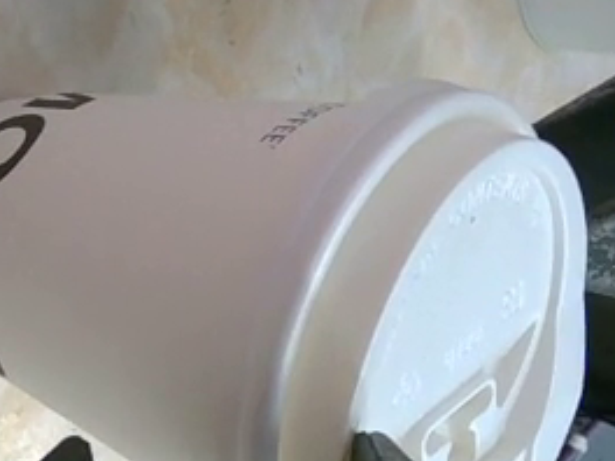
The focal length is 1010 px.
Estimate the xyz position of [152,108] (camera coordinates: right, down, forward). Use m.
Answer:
(-0.030, -0.023, 0.191)

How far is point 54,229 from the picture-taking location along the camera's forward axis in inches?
6.87

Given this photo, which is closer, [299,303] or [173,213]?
[299,303]

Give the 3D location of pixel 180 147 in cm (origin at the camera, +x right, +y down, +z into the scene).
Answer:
(-2.2, -1.4, 17.0)

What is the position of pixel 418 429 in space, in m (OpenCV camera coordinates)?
(0.017, 0.031, 0.156)

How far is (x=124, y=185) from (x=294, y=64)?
5.72 inches

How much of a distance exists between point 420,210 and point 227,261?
1.11 inches

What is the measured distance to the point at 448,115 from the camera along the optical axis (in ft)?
0.510

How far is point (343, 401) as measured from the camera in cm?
13.8

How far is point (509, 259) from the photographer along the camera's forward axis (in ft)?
0.546

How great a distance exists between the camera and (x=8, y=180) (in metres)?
0.189

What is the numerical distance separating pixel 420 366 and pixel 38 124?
9.4cm

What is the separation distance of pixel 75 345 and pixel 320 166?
5.4cm

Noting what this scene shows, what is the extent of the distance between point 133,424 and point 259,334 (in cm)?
3.6

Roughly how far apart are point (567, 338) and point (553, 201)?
0.029 metres

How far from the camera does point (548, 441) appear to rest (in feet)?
0.625

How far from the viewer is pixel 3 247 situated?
18.3 cm

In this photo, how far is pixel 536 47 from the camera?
437 mm

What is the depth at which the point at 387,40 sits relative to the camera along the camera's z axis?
34.5cm
